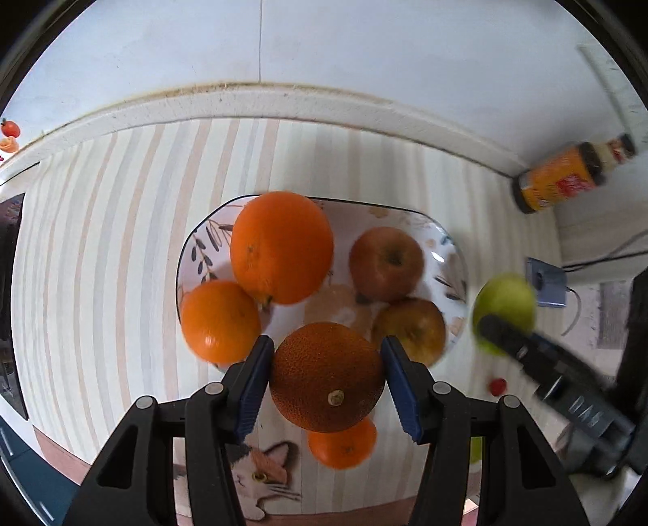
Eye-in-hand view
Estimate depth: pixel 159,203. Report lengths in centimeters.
Approx. 20.9 centimeters.
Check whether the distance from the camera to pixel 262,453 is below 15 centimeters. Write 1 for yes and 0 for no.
0
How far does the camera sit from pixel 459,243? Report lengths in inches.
Approx. 10.5 inches.
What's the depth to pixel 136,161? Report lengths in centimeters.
Approx. 20.5 centimeters.
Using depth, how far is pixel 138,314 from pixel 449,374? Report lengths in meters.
Approx. 0.343 meters.
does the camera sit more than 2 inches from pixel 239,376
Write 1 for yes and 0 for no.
1
